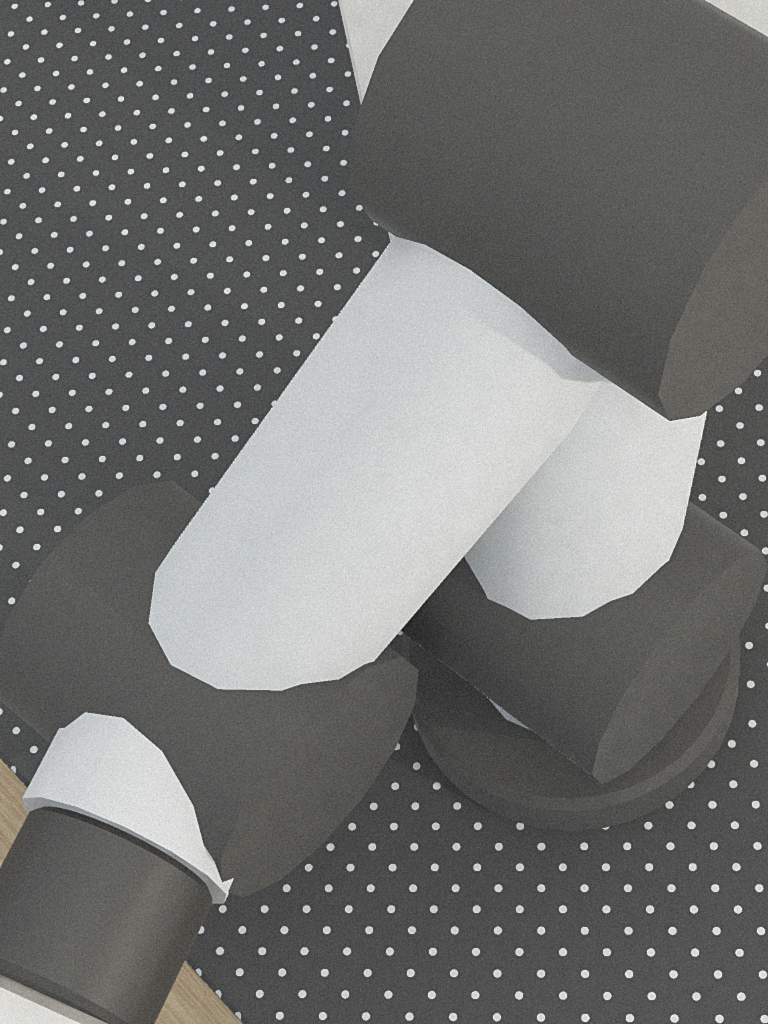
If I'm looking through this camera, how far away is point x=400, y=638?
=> 0.958 metres
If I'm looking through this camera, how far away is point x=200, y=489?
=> 1.002 metres
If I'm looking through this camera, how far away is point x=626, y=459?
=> 0.712 metres
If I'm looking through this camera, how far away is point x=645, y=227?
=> 0.591 metres
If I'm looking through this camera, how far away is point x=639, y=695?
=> 0.803 metres
